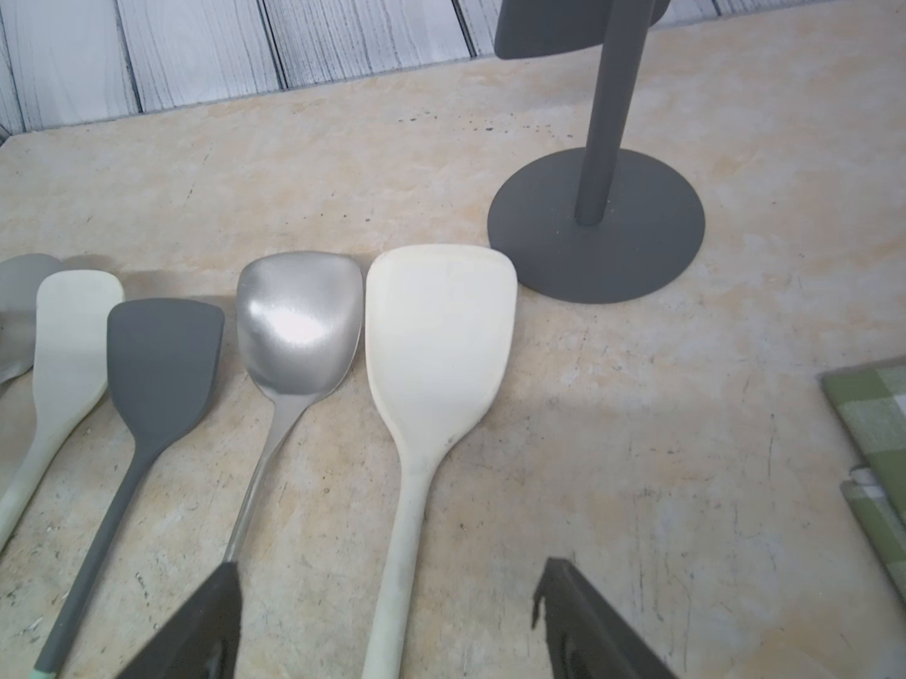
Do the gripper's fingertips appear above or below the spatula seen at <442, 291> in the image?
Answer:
below
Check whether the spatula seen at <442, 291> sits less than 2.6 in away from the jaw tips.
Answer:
no
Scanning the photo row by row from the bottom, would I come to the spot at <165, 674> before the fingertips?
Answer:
yes
